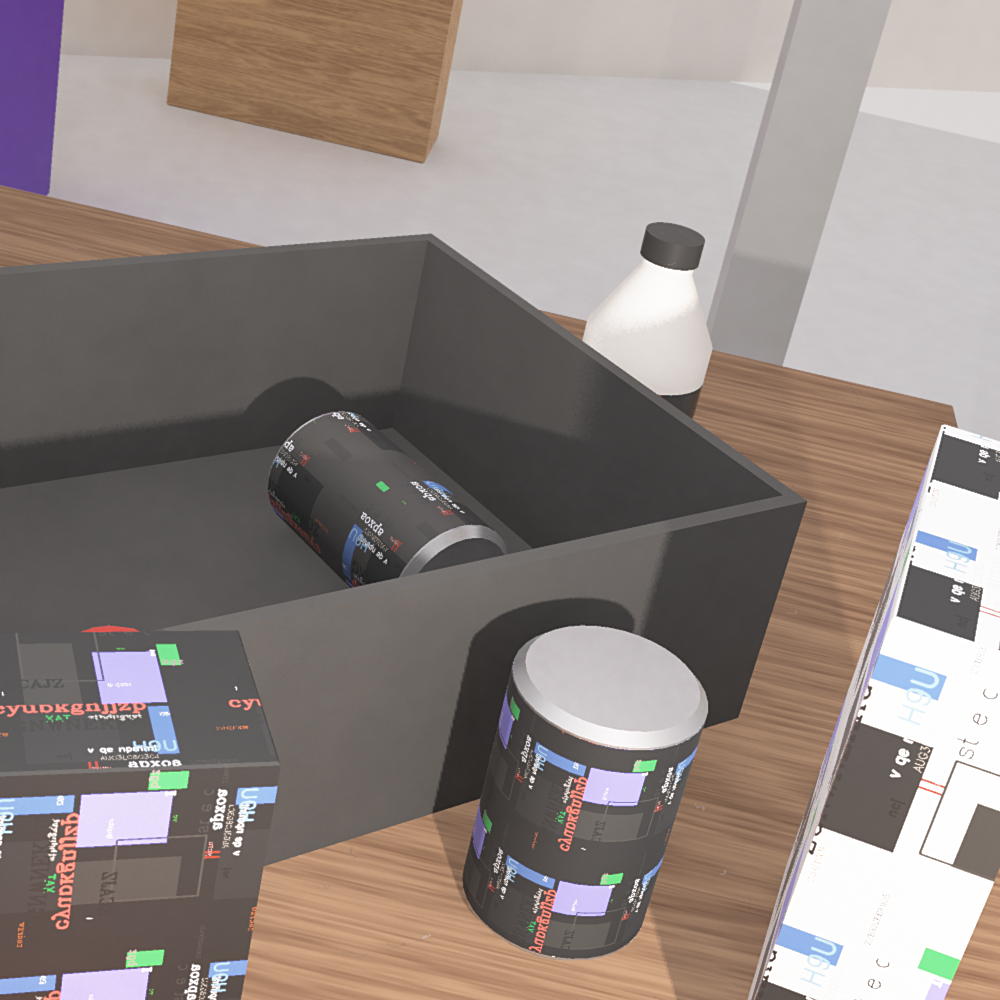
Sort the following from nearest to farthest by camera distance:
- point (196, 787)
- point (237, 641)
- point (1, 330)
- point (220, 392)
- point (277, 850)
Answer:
point (196, 787) → point (237, 641) → point (277, 850) → point (1, 330) → point (220, 392)

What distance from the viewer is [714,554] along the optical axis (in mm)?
776

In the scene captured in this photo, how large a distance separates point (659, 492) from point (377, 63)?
10.375ft

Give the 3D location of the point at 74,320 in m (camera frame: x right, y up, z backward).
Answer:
(-0.207, 0.087, -0.875)

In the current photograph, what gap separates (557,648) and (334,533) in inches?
8.13

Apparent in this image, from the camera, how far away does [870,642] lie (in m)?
0.649

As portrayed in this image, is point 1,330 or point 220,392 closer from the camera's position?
point 1,330

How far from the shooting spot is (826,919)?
1.912 ft

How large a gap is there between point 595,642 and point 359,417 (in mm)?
262

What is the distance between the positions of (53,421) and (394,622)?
300 millimetres

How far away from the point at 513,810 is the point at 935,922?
0.536 feet

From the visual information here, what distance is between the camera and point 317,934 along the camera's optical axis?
2.213ft

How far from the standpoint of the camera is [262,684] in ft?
2.130

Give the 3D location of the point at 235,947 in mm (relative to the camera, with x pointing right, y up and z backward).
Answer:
(-78, -132, -529)

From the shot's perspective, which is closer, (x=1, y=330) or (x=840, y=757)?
(x=840, y=757)

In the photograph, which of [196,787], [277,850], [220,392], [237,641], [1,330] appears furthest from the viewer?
[220,392]

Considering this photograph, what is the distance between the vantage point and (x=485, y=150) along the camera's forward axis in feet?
13.539

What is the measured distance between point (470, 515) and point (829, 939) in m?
0.309

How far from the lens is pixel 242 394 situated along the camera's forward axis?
0.960 metres

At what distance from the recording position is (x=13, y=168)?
3149 mm

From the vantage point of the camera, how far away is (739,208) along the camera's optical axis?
230.2 cm

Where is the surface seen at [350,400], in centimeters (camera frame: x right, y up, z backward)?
(-8.4, 5.6, -100.8)

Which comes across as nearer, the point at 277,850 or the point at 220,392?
the point at 277,850
